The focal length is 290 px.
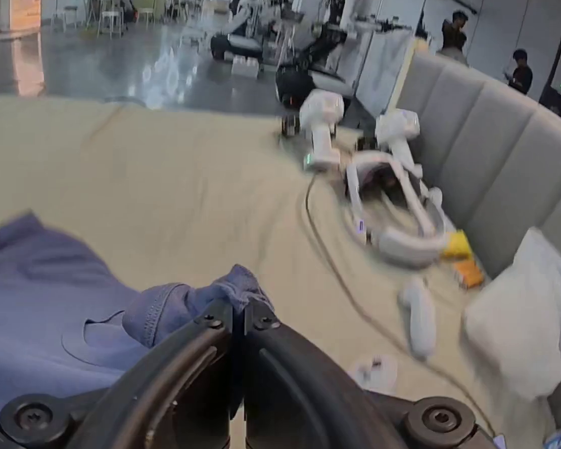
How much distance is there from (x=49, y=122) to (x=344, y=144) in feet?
2.80

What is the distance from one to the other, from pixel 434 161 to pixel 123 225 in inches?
29.22

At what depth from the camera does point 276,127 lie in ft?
2.73

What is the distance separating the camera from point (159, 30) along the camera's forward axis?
4.28 m

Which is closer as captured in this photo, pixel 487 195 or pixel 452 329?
pixel 452 329

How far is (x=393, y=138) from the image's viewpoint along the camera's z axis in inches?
28.29

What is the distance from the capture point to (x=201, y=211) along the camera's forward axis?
48.1 centimetres

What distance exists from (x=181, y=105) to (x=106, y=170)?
1.76 metres

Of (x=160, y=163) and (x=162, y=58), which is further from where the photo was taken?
(x=162, y=58)

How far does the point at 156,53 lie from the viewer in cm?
307.6

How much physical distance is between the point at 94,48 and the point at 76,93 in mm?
2021

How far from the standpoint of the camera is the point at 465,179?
60.3cm

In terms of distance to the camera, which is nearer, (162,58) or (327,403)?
(327,403)

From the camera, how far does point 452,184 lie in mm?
641

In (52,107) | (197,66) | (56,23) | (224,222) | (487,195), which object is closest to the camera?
(224,222)

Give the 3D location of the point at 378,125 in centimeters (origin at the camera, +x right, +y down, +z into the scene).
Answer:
(29.2, -27.7, 77.8)

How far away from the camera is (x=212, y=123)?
0.75 m

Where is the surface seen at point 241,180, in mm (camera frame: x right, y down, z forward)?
(-79, -90, 579)

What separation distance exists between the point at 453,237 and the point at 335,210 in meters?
0.27

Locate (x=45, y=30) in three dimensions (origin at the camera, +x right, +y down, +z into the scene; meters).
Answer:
(-4.678, -3.745, 3.449)

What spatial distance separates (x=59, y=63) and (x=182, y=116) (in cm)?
314.9

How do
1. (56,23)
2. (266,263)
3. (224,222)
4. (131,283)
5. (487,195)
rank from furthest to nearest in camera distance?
(56,23) → (487,195) → (224,222) → (266,263) → (131,283)

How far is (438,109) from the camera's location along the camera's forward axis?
67.3cm
